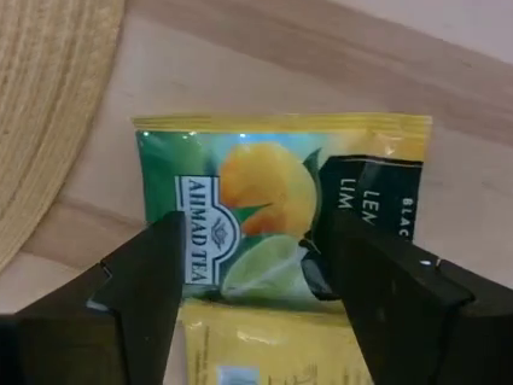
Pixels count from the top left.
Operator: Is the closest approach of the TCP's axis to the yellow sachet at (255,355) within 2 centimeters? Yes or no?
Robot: No
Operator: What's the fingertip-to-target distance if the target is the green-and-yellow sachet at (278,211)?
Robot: The straight-line distance between the gripper tips and the green-and-yellow sachet at (278,211) is 0.6 centimeters.
